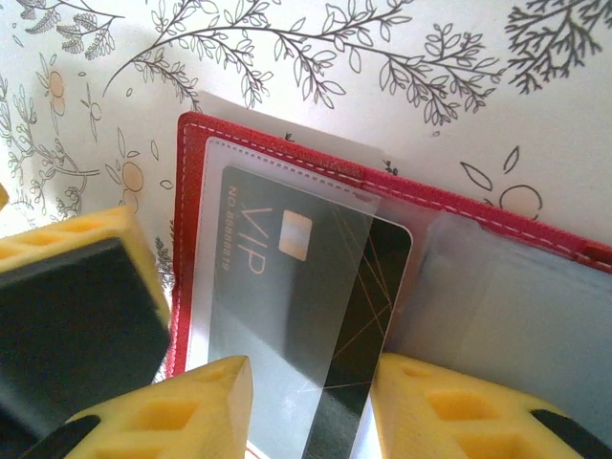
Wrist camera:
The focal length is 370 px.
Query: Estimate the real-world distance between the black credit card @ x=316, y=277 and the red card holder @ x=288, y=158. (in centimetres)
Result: 3.1
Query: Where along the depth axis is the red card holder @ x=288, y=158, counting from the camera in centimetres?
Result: 9.5
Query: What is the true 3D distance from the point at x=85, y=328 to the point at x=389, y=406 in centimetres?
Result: 6.8
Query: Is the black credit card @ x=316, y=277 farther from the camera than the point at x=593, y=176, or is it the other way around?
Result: black credit card @ x=316, y=277
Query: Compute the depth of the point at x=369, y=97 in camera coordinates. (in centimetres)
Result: 8.3
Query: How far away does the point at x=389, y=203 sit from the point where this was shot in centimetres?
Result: 8.3
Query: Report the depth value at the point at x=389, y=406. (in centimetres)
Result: 7.9
